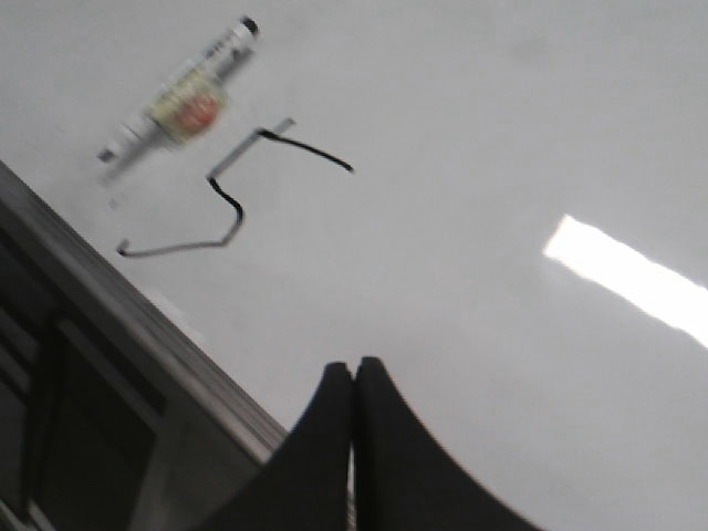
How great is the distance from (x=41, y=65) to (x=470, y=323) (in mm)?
367

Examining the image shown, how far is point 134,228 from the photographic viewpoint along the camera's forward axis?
1.073 ft

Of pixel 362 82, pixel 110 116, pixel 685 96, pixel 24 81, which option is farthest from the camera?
pixel 24 81

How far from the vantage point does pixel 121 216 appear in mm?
332

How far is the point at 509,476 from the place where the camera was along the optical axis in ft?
0.774

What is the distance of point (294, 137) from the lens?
33.3 cm

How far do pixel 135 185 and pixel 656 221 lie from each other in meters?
0.295

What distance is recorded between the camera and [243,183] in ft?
1.070

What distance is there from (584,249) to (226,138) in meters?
0.221

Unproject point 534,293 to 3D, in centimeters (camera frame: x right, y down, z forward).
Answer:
(8.6, 1.9, 26.4)

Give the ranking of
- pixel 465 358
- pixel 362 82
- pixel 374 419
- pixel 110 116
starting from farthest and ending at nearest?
pixel 110 116, pixel 362 82, pixel 465 358, pixel 374 419

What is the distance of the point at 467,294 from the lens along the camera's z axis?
27.1 cm

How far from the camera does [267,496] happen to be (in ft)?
0.223

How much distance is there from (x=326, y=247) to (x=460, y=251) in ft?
0.238

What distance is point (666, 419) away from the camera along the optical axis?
231mm

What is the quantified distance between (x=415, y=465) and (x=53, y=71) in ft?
1.414

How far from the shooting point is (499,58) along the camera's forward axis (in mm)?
325

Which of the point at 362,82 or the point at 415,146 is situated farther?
the point at 362,82

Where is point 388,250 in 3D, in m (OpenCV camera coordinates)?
(0.016, -0.002, 0.289)

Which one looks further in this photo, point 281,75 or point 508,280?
point 281,75

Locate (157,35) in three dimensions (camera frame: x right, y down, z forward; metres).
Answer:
(-0.146, -0.158, 0.396)

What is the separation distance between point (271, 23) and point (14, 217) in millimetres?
210

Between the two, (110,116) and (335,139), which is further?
(110,116)
